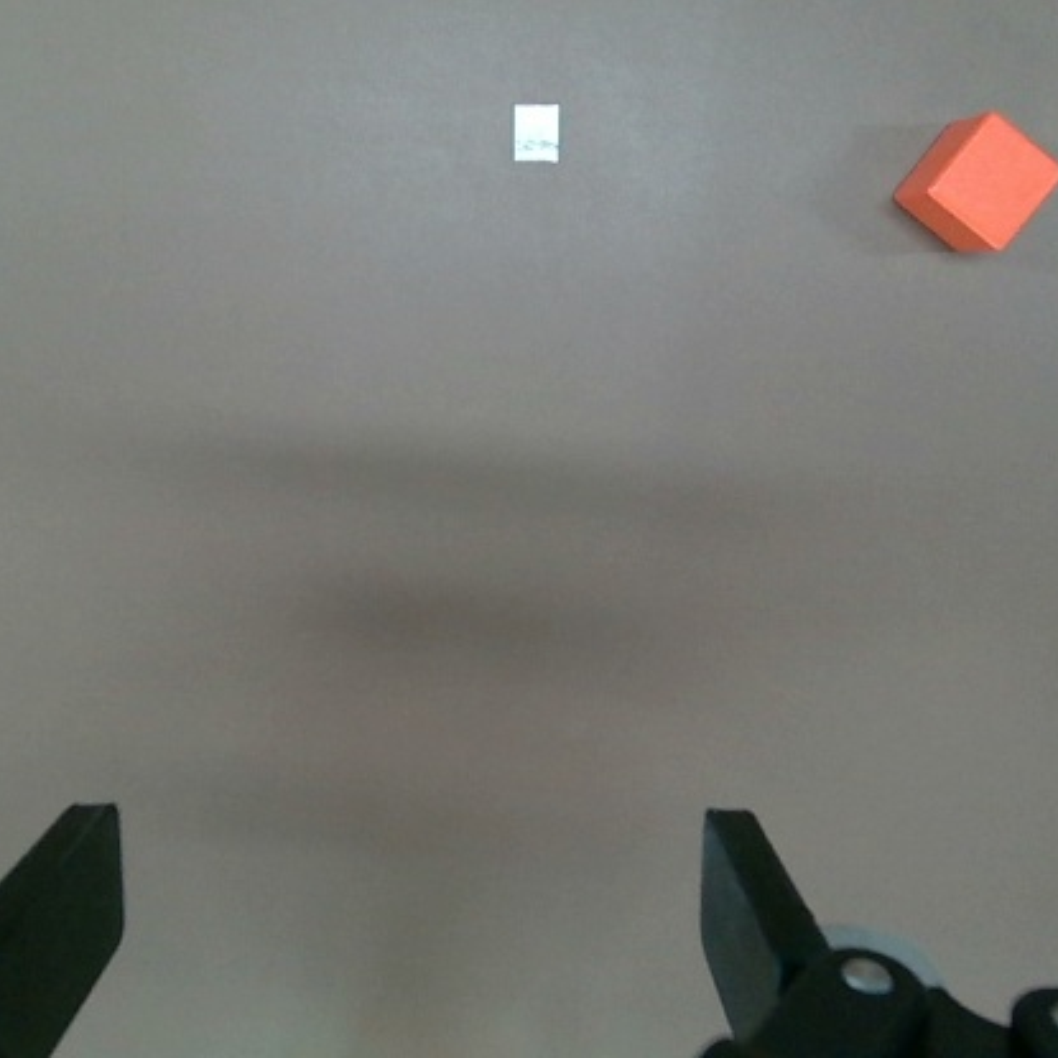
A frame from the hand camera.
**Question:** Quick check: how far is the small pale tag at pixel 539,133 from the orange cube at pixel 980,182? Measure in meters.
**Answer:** 0.224

